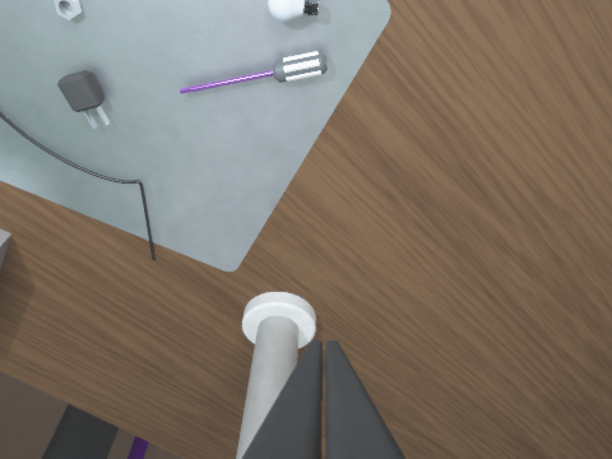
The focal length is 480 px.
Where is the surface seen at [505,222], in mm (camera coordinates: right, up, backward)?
(208, 7, -492)

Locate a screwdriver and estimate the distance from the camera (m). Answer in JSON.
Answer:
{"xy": [279, 72], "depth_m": 0.389}

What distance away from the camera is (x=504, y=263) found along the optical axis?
52.5cm

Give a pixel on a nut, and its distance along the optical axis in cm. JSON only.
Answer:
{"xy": [65, 12], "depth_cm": 38.3}

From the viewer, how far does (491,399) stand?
68.2 centimetres

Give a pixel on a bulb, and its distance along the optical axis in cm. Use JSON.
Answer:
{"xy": [292, 9], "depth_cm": 35.6}

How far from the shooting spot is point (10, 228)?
0.528 meters

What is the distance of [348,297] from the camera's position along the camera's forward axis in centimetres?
56.9

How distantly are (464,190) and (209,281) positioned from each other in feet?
0.994

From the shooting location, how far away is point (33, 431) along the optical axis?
2234 millimetres

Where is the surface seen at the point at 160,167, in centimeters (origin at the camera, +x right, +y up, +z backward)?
(-14.3, 6.1, -47.1)

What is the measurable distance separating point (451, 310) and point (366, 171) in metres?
0.224

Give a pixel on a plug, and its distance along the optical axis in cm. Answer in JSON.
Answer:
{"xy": [83, 94], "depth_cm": 41.0}

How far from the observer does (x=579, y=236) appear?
1.635 ft

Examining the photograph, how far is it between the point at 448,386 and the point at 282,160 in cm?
42.1

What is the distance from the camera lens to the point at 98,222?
51.7 centimetres

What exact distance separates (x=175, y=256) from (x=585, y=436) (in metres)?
0.676

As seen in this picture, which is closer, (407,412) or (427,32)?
(427,32)

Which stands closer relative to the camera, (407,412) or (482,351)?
(482,351)

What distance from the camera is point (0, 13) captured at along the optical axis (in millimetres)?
390
